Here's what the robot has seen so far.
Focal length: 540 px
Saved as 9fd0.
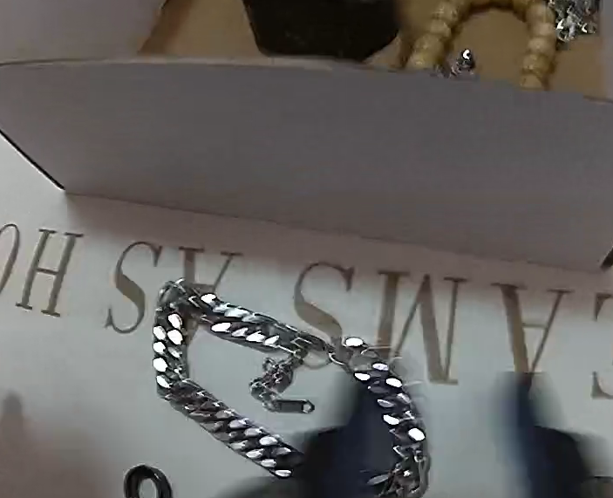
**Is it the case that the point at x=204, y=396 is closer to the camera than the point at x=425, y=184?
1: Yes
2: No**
2

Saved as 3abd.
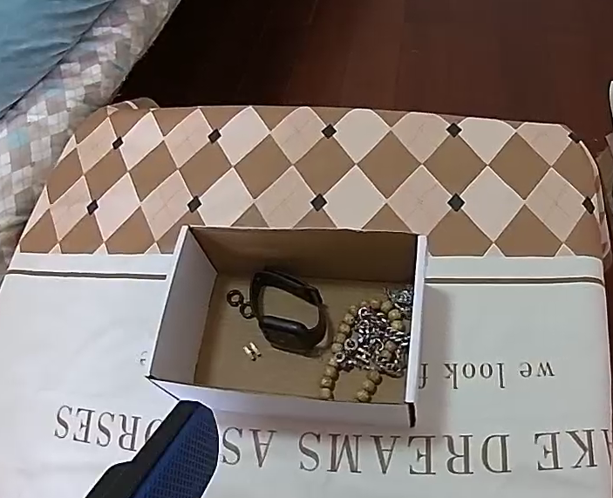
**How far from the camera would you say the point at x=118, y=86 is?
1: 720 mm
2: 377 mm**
1

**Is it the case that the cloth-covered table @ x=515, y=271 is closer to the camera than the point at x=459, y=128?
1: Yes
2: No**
1

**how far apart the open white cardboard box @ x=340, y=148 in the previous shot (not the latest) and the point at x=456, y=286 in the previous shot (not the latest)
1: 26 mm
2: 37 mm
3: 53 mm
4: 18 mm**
3

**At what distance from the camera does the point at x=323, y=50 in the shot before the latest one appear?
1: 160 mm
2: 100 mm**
1

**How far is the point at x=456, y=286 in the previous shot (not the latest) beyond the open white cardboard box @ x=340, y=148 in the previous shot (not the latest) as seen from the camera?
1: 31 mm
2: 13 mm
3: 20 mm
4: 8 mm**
1

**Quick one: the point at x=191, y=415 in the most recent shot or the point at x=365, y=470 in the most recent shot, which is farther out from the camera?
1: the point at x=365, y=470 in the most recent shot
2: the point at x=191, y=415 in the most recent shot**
1

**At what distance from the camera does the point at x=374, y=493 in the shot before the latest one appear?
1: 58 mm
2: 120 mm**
2

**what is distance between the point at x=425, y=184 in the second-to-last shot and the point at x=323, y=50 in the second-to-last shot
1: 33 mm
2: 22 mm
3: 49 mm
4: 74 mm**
4

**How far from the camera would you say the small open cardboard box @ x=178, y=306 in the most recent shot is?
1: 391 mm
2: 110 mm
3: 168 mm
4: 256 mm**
1

